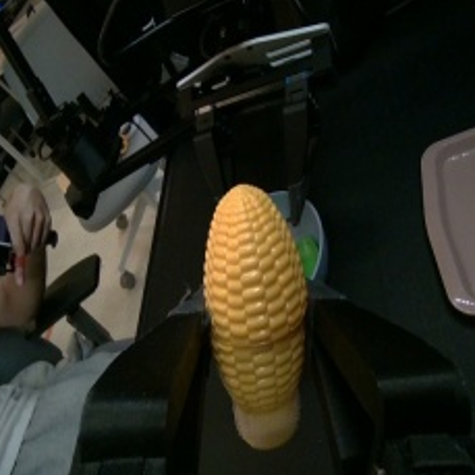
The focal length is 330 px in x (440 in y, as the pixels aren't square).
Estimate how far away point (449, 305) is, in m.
0.280
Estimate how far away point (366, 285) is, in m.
0.329
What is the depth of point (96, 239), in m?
2.220
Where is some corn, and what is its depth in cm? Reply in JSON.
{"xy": [256, 303], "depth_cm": 10.7}
